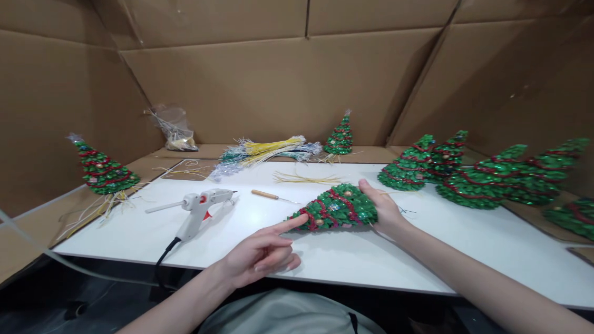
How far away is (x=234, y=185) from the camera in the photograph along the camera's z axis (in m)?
0.427

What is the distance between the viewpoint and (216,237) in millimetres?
283

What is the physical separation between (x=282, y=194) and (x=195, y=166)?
336 mm

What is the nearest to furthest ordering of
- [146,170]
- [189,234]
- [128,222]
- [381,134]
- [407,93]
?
1. [189,234]
2. [128,222]
3. [146,170]
4. [407,93]
5. [381,134]

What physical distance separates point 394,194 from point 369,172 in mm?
113

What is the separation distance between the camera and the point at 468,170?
40.7 centimetres

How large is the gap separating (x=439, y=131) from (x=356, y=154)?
29.2cm

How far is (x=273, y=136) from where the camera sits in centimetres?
89.2

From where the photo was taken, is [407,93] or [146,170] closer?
[146,170]

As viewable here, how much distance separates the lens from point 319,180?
1.545 feet

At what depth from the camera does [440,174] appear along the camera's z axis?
1.564 ft

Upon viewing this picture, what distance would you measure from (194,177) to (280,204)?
0.941 ft

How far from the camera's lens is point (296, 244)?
287 millimetres

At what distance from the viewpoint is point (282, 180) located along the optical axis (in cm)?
46.4

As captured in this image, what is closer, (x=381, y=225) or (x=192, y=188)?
(x=381, y=225)

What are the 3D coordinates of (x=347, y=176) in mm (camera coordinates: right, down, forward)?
(140, 35, 500)

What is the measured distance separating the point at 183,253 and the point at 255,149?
0.424m

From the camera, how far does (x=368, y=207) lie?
11.24 inches

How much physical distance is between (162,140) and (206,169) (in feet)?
1.176

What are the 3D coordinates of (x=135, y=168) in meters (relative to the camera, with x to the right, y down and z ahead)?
(-0.534, 0.006, 0.470)

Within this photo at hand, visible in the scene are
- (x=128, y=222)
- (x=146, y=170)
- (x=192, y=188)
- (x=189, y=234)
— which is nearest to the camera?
(x=189, y=234)

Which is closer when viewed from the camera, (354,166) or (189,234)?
(189,234)

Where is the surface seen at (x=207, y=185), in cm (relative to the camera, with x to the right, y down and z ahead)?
(-25.1, 6.8, 42.8)
